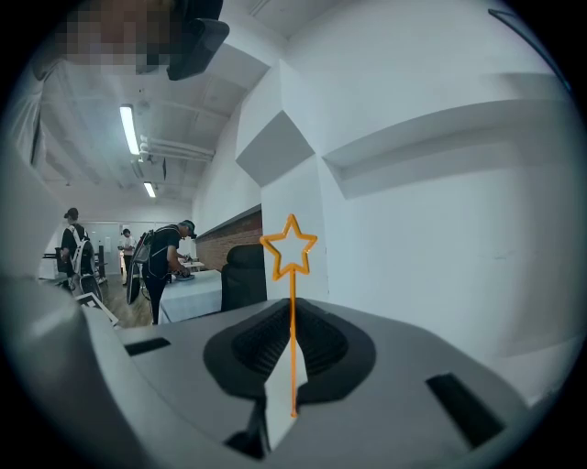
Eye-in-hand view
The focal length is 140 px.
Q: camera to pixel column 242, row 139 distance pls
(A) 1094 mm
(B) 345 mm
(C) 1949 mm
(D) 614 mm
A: (D) 614 mm
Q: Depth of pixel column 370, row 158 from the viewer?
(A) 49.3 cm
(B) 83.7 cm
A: (A) 49.3 cm
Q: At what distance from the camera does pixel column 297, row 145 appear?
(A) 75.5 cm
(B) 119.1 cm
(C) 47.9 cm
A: (C) 47.9 cm
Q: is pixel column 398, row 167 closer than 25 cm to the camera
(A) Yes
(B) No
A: (B) No
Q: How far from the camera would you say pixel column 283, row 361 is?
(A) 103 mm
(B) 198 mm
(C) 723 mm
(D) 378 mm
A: (D) 378 mm
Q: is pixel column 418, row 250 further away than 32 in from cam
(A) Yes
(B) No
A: (B) No
